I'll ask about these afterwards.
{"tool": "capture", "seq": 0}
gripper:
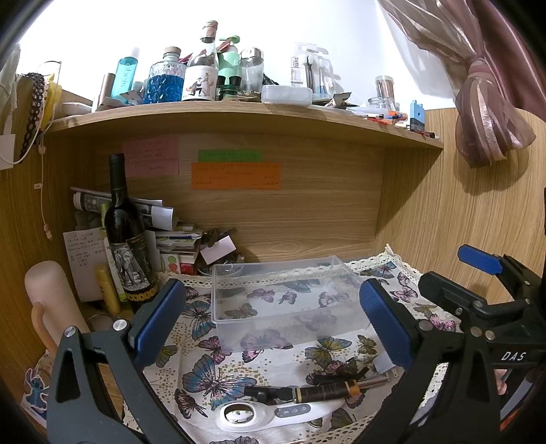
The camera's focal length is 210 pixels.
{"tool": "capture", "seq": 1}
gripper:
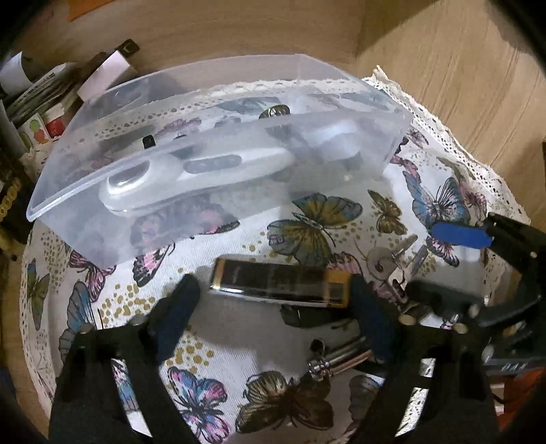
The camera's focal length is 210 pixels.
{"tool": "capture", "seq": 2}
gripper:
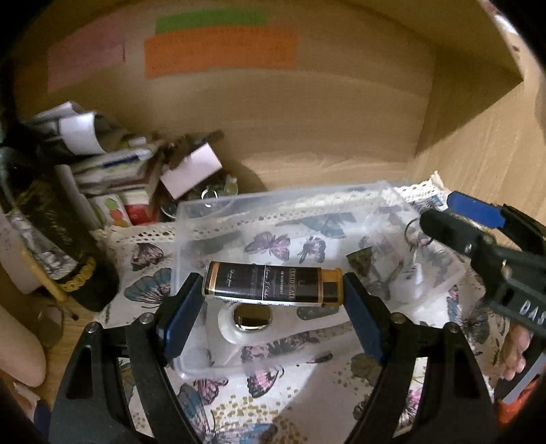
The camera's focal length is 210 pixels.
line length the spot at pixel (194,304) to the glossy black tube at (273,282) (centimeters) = 4
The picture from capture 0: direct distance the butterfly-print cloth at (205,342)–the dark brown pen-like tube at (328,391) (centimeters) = 19
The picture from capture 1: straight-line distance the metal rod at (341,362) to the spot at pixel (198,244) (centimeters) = 11
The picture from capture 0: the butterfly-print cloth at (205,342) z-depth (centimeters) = 27
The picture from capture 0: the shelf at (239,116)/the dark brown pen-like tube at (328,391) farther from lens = shelf
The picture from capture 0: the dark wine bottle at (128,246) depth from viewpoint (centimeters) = 26
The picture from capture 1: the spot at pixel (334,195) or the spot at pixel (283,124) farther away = spot at pixel (334,195)
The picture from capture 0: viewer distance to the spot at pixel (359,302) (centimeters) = 28
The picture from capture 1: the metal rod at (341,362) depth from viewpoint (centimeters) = 8
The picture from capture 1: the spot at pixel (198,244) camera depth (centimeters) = 13
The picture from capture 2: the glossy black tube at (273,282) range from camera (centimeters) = 11
